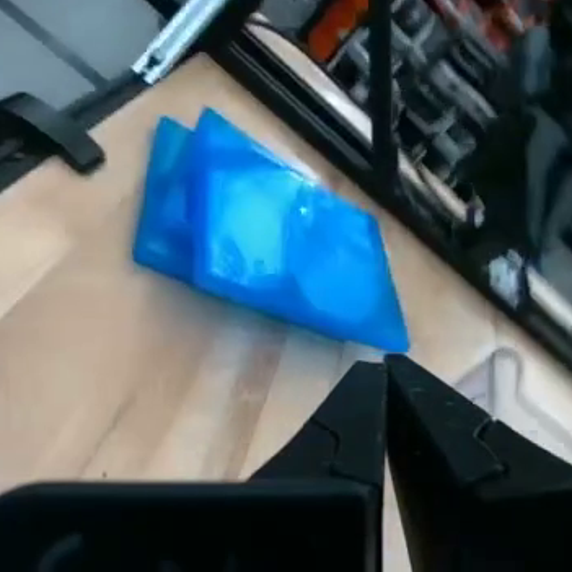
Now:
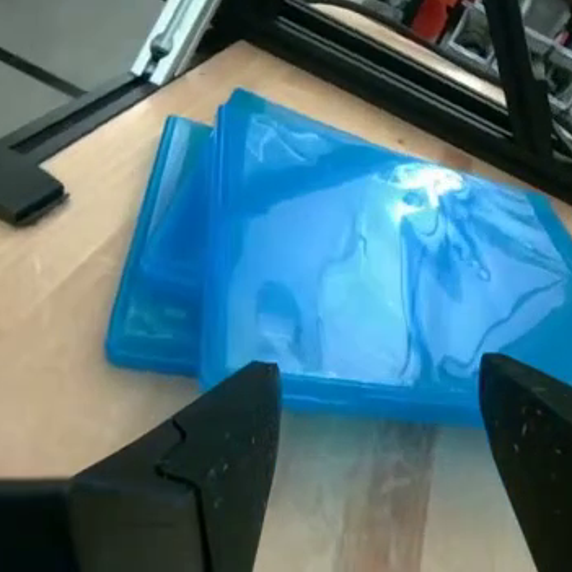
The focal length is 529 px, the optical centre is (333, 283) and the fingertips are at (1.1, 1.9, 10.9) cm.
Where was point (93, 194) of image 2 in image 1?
[118, 158]
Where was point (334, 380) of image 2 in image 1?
[252, 289]
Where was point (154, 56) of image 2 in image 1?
[149, 62]
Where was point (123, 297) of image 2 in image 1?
[142, 226]
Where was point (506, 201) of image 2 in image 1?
[353, 218]
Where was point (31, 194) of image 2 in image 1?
[89, 152]
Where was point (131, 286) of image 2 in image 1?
[146, 220]
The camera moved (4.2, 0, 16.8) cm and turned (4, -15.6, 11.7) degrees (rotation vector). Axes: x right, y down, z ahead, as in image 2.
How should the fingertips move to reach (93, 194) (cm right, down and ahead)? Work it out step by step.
Same point in image 1: (118, 158)
Lens distortion: small
With the camera's turn undone = (118, 158) rotated by (-4, 15.6, -11.7) degrees = (258, 232)
Shift in x = 258 − 93 = 165 px
Pixels from centre = 258 − 333 = -75 px
Depth = (focal length × move right − pixels from centre × move ahead) ÷ shift = (529 × 4.2 − (-75) × 16.8) ÷ 165 = (2221.8 − (-1260)) ÷ 165 = 3481.8 ÷ 165 = 21.1 cm
Right of the camera = (x − centre x) × depth ÷ focal length = (93 − 333) × 21.1 ÷ 529 = -9.6 cm
Down from the camera = (y − centre y) × depth ÷ focal length = (194 − 283) × 21.1 ÷ 529 = -3.5 cm
From the fingertips = (right, down, depth) − fingertips = (-9.6, -3.5, 21.1) − (1.1, 1.9, 10.9) = (-10.7, -5.4, 10.2) cm
Is that point where the fingertips would close? no
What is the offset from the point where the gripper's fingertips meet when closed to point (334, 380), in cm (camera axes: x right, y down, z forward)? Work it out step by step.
Same point in image 1: (252, 289)
Lens distortion: small
With the camera's turn undone = (252, 289) rotated by (-4, 15.6, -11.7) degrees = (403, 327)
Shift in x = 403 − 334 = 69 px
Pixels from centre = 403 − 333 = 70 px
Depth = (focal length × move right − pixels from centre × move ahead) ÷ shift = (529 × 4.2 − 70 × 16.8) ÷ 69 = (2221.8 − 1176) ÷ 69 = 1045.8 ÷ 69 = 15.2 cm
Right of the camera = (x − centre x) × depth ÷ focal length = (334 − 333) × 15.2 ÷ 529 = 0.0 cm
Down from the camera = (y − centre y) × depth ÷ focal length = (380 − 283) × 15.2 ÷ 529 = 2.8 cm
From the fingertips = (right, down, depth) − fingertips = (0.0, 2.8, 15.2) − (1.1, 1.9, 10.9) = (-1.1, 0.9, 4.3) cm
Is that point where the fingertips would close? no
